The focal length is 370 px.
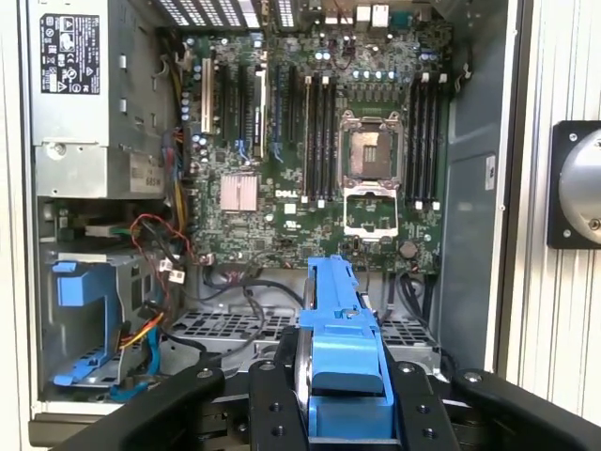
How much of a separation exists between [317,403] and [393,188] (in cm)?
38.2

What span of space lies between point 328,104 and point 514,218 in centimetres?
24.5

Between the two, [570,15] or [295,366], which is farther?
[570,15]

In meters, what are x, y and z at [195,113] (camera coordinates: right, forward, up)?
(-0.130, 0.446, 0.139)

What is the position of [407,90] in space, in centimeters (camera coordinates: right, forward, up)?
(12.6, 43.9, 16.4)

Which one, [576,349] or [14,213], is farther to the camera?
[576,349]

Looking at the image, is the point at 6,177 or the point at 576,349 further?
the point at 576,349

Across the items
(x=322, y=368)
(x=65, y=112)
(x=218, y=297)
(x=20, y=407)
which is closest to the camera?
(x=322, y=368)

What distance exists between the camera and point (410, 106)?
1.441 feet

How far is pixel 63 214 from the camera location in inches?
13.59

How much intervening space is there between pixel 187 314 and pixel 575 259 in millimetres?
505

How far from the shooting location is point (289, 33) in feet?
1.44

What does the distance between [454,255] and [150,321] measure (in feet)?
1.06

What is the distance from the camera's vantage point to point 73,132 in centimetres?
31.0

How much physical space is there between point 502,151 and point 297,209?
23.5 centimetres

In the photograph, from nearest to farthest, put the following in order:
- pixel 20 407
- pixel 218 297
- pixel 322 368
pixel 322 368 → pixel 20 407 → pixel 218 297

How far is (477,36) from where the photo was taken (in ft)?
1.21

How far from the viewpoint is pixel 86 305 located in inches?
15.46

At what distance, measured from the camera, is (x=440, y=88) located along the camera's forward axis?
43.4 centimetres

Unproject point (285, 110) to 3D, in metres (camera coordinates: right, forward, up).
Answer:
(-0.021, 0.444, 0.142)

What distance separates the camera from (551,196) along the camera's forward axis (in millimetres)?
463

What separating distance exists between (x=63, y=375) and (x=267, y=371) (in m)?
0.34

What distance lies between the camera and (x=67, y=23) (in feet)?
0.99
